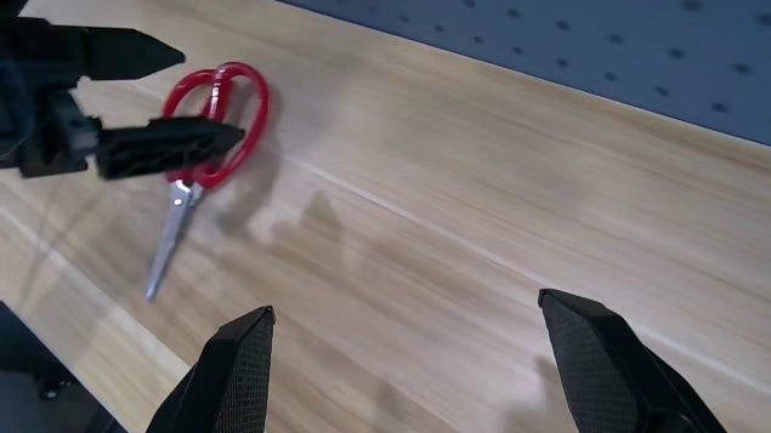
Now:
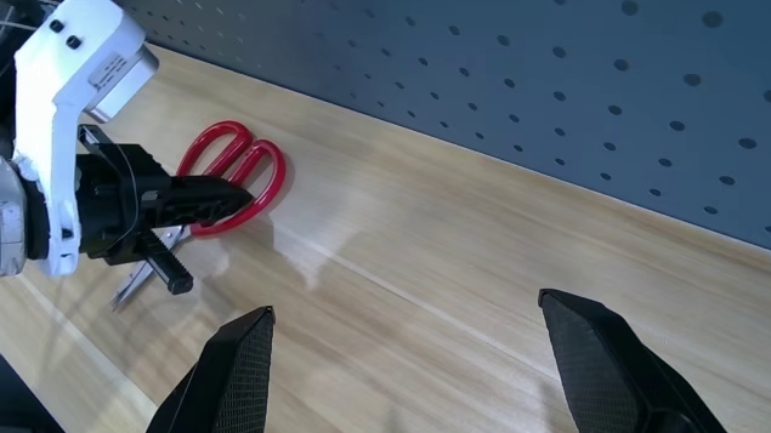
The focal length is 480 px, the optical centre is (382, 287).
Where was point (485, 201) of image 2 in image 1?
[482, 111]
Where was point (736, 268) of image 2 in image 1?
[742, 170]
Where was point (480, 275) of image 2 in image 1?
[477, 188]
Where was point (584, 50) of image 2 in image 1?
out of view
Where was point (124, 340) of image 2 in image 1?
[114, 269]
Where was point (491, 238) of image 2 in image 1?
[488, 149]
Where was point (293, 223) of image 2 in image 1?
[281, 142]
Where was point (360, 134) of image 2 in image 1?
[349, 44]
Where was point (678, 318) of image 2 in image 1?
[680, 223]
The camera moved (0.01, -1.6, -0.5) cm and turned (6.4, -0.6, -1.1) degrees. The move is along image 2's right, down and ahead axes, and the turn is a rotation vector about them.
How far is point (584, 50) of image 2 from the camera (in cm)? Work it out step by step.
Match in image 1: out of view, so can't triangulate
Depth by eye ≈ 16.7 cm
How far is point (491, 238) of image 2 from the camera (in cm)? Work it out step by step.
Match in image 1: (488, 149)
Lens distortion: small
Without the rotation = (488, 149) rotated by (-6.4, 0.6, 1.1) degrees = (493, 207)
Parallax in y = 207 − 238 = -31 px
Pixels from centre = 207 − 287 = -80 px
Depth = (focal length × move down − pixels from centre × move ahead) / parallax = (480 × (-1.6) − (-80) × (-0.5)) / (-31) = (-768 − 40) / (-31) = -808 / (-31) = 26.1 cm
